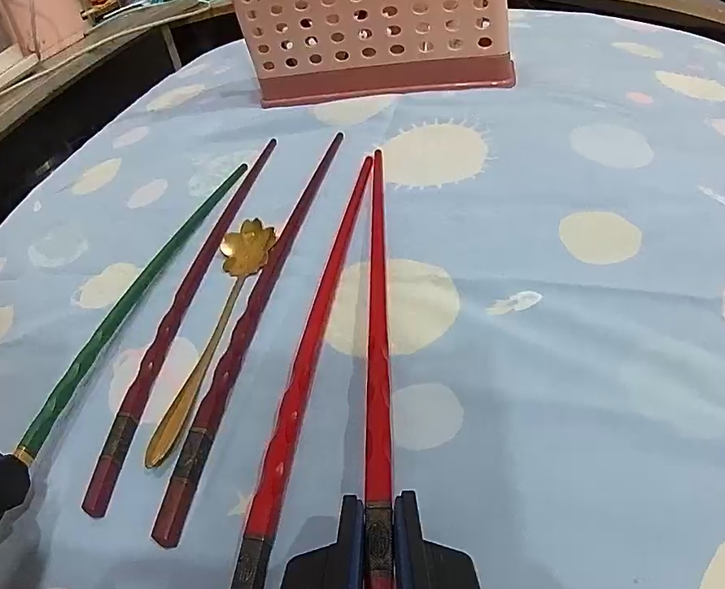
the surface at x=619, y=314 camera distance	16.1 centimeters
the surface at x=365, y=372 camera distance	16.6 centimeters
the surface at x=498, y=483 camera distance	12.8 centimeters
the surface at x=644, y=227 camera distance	19.1 centimeters
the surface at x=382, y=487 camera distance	12.5 centimeters
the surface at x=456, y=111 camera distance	29.1 centimeters
